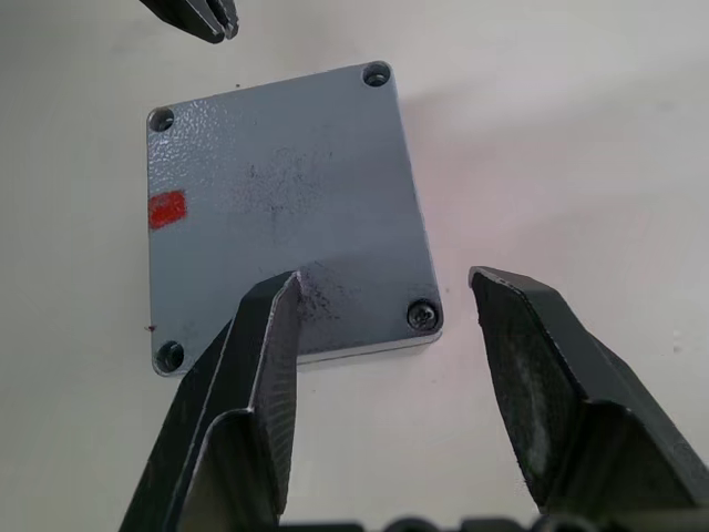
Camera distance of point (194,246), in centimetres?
approximately 11.6cm
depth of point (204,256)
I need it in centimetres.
approximately 11.6cm
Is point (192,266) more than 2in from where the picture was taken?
yes
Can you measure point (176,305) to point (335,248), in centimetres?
approximately 4.4cm
